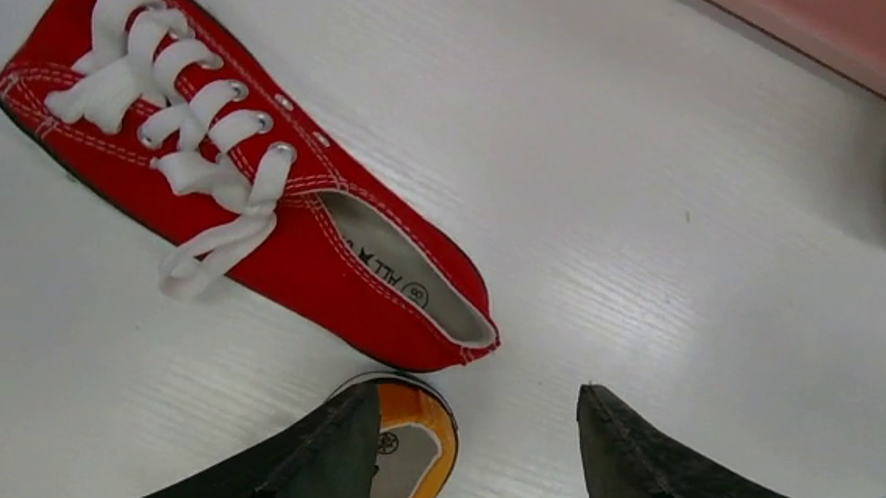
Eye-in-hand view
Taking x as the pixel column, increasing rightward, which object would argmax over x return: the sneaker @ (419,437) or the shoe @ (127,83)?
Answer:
the sneaker
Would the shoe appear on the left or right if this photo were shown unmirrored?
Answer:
left
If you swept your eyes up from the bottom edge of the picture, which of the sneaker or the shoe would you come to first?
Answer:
the sneaker
